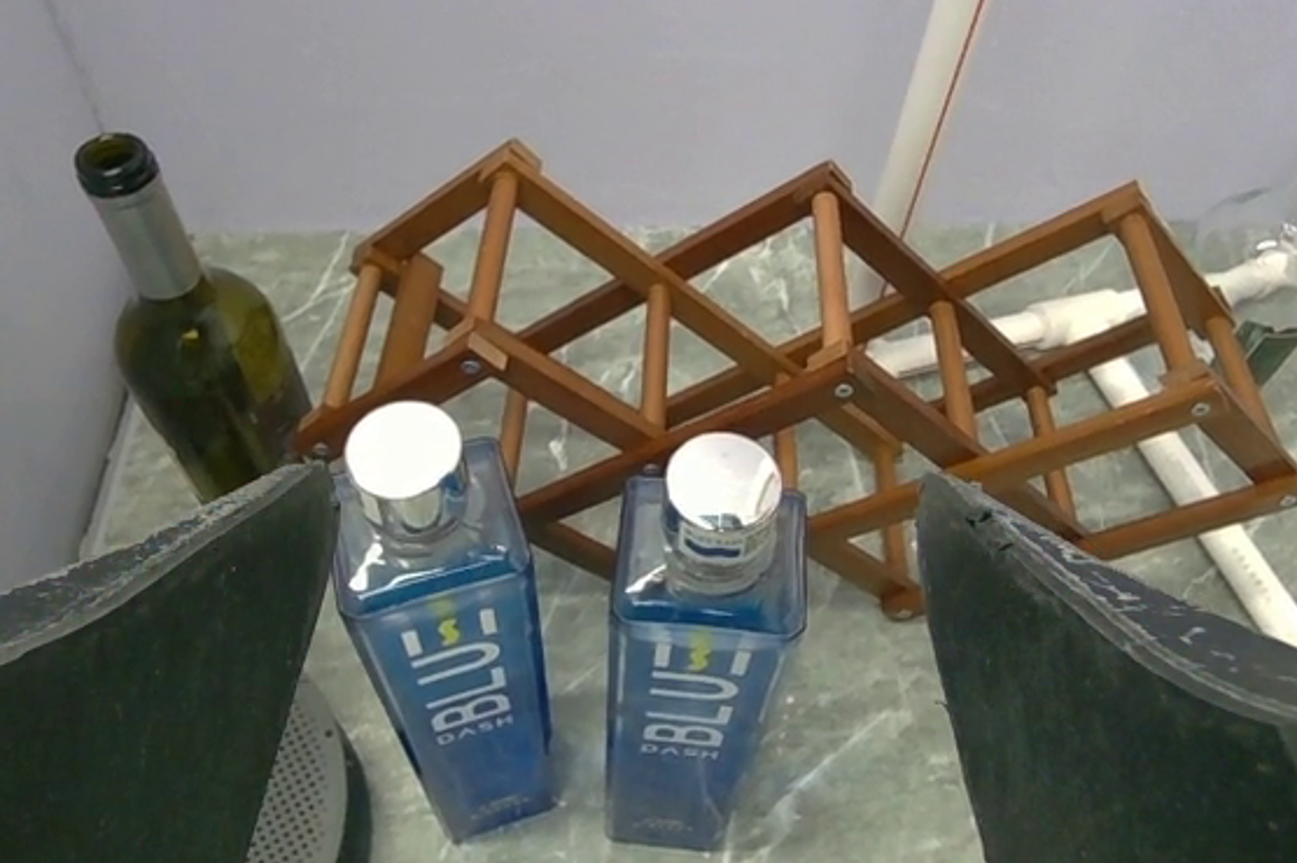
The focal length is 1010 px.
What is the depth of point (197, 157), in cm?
71.9
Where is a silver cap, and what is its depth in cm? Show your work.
Location: (402, 444)
Edges: (385, 407), (436, 530)
Size in pixels = √((436 − 385)² + (530 − 407)²) = 133 px
Real size ≈ 3.9 cm
Distance = focal length × real size ÷ size in pixels = 1010 × 3.9 ÷ 133 = 29.6 cm
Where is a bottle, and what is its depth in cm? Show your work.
Location: (712, 518)
Edges: (612, 637), (792, 646)
Size in pixels = √((792 − 612)² + (646 − 637)²) = 180 px
Real size ≈ 5.5 cm
Distance = focal length × real size ÷ size in pixels = 1010 × 5.5 ÷ 180 = 30.9 cm
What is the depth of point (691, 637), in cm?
30.9
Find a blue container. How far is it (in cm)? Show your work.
Location: (437, 577)
Edges: (351, 632), (536, 607)
Size in pixels = √((536 − 351)² + (632 − 607)²) = 187 px
Real size ≈ 5.9 cm
Distance = focal length × real size ÷ size in pixels = 1010 × 5.9 ÷ 187 = 31.9 cm
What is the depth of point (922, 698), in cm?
57.3
